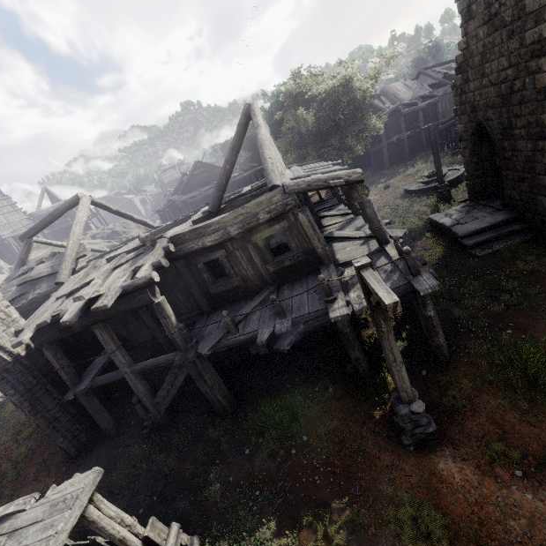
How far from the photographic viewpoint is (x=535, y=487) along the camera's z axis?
5.15m

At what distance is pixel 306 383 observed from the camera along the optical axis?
9539mm

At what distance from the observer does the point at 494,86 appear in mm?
10908

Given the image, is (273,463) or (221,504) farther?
(273,463)

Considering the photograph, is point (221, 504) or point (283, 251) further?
point (283, 251)

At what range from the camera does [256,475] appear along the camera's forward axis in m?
7.35

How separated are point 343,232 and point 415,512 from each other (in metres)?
9.09

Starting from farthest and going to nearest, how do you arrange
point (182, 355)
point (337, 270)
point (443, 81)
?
point (443, 81) → point (337, 270) → point (182, 355)

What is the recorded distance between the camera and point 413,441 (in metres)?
6.38

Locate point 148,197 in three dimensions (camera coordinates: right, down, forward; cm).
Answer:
(-3499, -2141, 7976)

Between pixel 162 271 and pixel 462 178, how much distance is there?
21.1 meters

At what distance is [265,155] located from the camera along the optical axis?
973cm

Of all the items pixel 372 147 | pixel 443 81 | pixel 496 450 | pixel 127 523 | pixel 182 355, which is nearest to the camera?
pixel 127 523

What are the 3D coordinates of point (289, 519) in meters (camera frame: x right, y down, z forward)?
(0.37, 5.46, 6.21)

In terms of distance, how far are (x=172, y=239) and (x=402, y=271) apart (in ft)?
24.7

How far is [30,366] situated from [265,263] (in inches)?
345

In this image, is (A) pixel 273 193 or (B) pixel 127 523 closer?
(B) pixel 127 523

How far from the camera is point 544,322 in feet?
25.8

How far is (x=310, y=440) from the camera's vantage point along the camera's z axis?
25.1ft

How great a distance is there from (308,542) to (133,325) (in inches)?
359

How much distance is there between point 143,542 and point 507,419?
8.15 m

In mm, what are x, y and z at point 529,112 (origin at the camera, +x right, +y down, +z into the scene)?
(8882, -5562, 9762)

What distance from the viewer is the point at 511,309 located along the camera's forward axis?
8.92m
